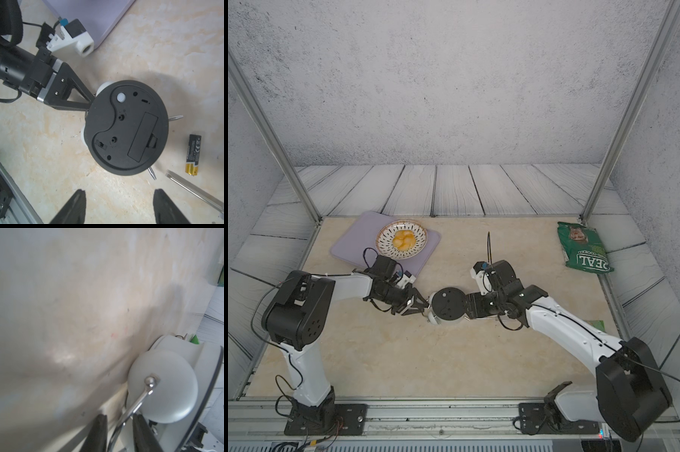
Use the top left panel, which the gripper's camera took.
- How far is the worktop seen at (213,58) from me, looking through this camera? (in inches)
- Roughly 6.7 in.
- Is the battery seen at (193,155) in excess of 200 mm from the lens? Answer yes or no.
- no
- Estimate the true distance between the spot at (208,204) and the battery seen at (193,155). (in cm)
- My estimate is 5.9 cm.
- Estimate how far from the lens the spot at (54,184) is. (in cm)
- 27.1 cm, roughly.
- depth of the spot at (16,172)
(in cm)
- It's about 33.5 cm away.
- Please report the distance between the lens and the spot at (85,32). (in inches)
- Maybe 8.5 in.
